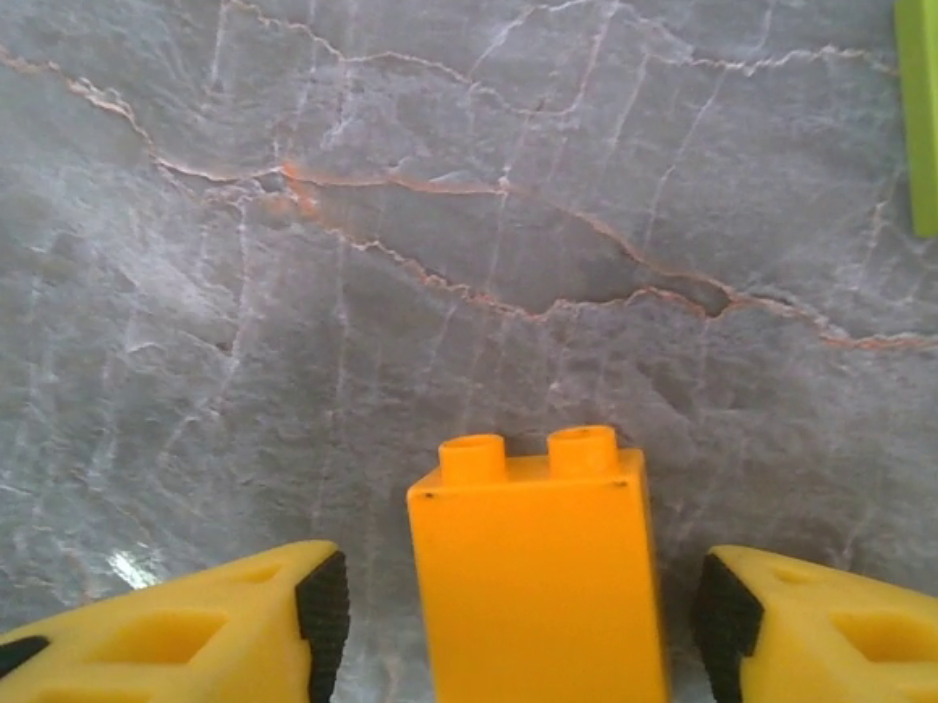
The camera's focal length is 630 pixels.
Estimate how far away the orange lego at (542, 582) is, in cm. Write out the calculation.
True size ≈ 3.1 cm
Edges: (421, 595), (653, 571)
Size in the image = √((653 − 421)² + (595 − 571)²) = 233 px
Depth = focal length × true size ÷ size in the image = 630 × 3.1 ÷ 233 = 8.4 cm
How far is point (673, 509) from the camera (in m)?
0.093
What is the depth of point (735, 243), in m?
0.088
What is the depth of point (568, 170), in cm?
9.3
